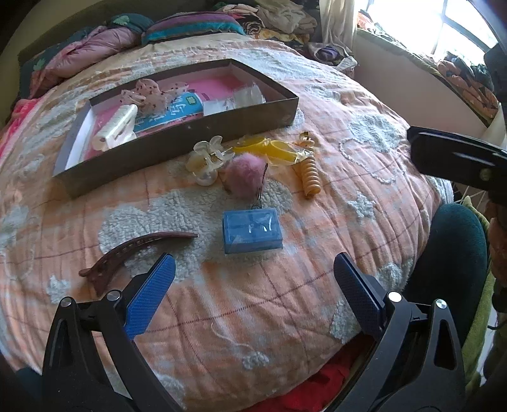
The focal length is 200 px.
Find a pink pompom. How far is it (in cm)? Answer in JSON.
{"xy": [246, 177], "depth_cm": 16.1}
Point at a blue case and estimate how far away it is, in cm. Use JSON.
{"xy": [252, 231], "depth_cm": 13.9}
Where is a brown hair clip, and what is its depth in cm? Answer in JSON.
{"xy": [133, 250], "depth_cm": 13.6}
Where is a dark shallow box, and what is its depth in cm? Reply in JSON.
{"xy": [177, 152], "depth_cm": 19.1}
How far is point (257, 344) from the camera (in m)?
0.116
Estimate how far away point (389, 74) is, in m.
1.035
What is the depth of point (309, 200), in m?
0.184
